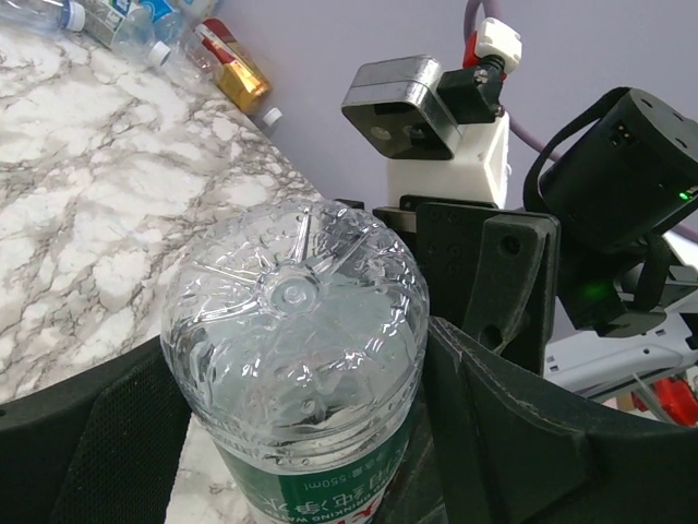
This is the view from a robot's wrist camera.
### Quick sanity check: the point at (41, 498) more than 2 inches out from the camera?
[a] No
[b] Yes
b

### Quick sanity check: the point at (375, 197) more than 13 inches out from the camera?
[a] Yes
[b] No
a

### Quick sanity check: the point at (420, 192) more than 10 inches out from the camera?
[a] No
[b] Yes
a

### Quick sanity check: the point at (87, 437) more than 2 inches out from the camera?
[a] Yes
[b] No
a

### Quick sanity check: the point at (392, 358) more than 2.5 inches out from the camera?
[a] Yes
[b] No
a

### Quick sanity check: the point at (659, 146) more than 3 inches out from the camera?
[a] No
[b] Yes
b

